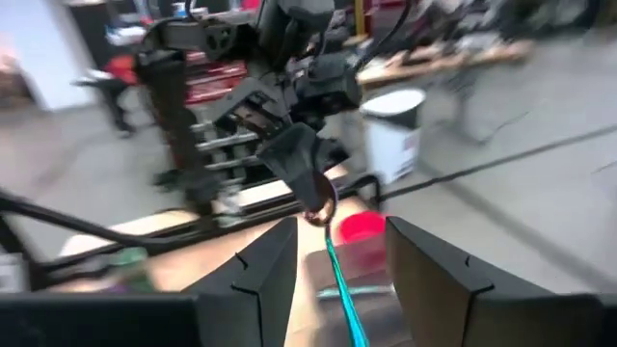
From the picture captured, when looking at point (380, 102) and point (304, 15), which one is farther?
point (380, 102)

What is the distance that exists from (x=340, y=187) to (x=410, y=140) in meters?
1.67

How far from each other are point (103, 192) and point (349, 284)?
2.98m

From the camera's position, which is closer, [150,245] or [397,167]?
[150,245]

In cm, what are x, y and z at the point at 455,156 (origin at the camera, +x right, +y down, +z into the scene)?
(123.1, -16.1, 262.9)

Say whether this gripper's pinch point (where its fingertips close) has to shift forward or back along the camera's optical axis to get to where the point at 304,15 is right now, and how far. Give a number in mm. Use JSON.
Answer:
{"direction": "forward", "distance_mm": 186}

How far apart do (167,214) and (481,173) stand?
2.25 m

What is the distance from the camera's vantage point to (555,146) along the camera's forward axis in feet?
8.24

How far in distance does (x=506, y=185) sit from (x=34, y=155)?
17.066 feet

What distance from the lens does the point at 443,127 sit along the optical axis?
3166 millimetres

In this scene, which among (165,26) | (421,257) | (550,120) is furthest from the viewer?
(550,120)

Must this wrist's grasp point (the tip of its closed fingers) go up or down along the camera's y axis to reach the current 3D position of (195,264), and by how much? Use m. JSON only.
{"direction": "down", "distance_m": 0.172}

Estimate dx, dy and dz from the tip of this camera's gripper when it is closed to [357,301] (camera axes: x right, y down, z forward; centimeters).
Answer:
(6.9, 19.5, 42.0)

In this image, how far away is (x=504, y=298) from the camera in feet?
0.18

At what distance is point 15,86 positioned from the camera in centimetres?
413.3

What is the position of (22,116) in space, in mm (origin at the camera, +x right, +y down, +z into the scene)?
(-4190, -867, 4487)

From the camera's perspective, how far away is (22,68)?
406.6 cm

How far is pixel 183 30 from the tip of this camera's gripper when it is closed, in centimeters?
42.0

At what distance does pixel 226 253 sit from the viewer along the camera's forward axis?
26.86 inches

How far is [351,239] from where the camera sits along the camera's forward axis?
64.3cm

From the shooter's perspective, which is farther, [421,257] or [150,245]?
[150,245]

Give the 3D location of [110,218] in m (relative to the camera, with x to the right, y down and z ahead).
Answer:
(-1.569, 0.335, 2.422)

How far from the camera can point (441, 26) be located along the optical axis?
3.09 meters

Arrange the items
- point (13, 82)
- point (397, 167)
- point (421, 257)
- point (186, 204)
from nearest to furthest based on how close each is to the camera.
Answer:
point (421, 257) < point (186, 204) < point (397, 167) < point (13, 82)

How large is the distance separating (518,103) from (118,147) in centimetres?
471.6

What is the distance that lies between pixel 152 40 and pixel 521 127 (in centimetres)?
328.6

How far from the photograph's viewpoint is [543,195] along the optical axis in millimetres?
2012
